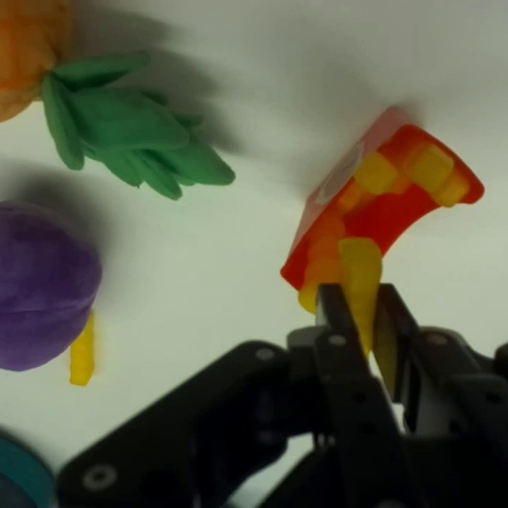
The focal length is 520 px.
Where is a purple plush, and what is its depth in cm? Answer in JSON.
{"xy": [23, 286], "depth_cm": 22.6}
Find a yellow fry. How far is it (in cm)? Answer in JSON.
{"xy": [360, 264], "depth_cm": 16.1}
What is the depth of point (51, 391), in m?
0.33
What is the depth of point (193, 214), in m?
0.26
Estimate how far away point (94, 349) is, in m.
0.31
